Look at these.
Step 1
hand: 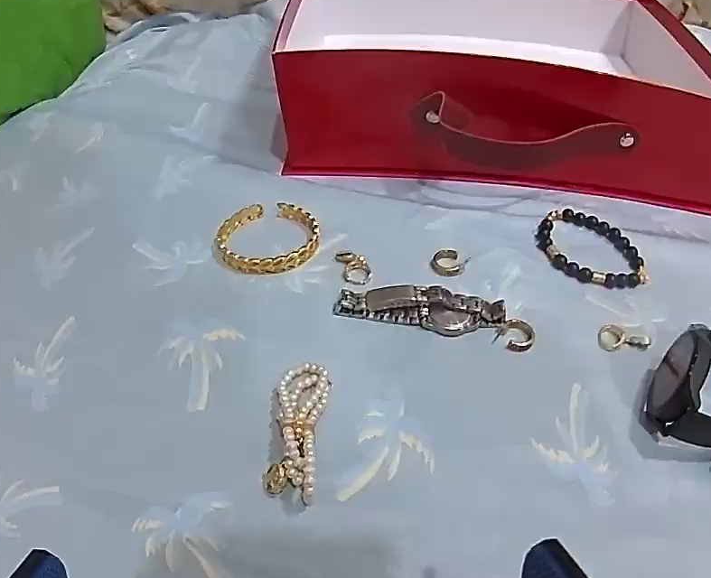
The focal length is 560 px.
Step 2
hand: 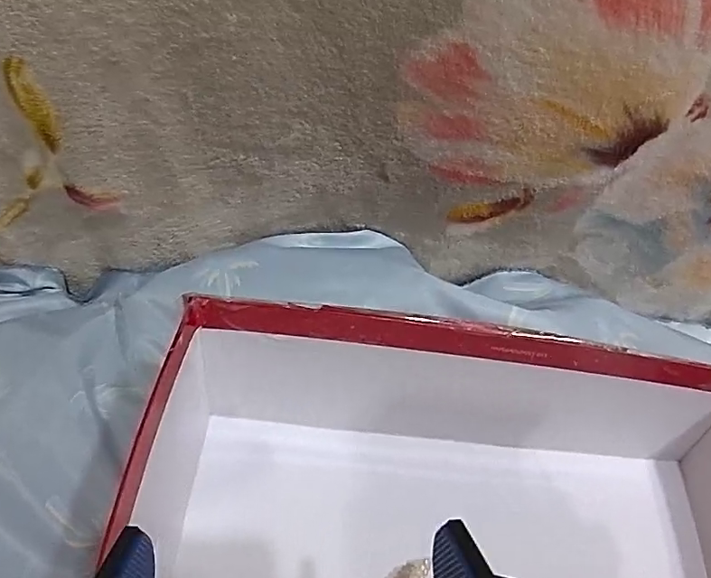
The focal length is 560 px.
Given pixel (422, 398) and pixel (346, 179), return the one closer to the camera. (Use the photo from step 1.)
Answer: Pixel (422, 398), by the look of it.
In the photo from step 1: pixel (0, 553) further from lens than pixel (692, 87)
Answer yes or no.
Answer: No.
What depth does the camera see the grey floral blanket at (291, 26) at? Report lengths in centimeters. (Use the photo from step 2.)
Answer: 26.5 centimeters.
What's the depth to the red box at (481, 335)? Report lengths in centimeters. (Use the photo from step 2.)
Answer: Its depth is about 26.1 centimeters.
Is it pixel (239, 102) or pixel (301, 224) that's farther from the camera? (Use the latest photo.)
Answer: Pixel (301, 224), by depth.
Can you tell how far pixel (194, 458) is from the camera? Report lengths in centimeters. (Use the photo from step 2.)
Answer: I'd estimate 27.6 centimeters.
